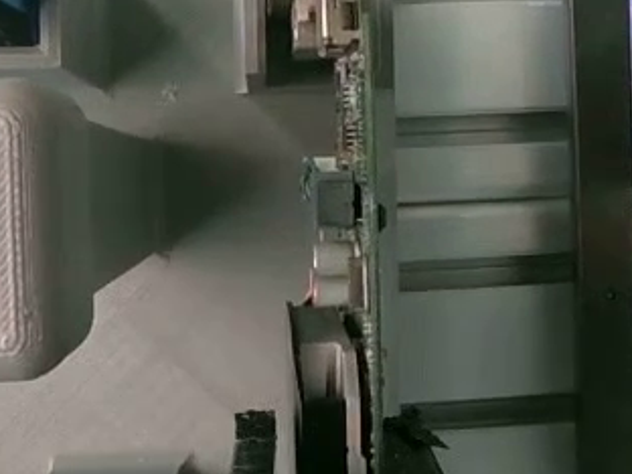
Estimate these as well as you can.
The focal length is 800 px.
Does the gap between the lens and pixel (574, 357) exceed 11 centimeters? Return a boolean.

true

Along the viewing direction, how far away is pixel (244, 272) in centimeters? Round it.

around 22 centimeters

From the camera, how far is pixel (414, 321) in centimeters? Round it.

around 23 centimeters

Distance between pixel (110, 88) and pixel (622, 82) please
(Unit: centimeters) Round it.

around 13 centimeters

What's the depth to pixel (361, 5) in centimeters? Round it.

around 13 centimeters

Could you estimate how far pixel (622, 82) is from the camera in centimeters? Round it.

around 20 centimeters

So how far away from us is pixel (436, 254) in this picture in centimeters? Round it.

around 22 centimeters

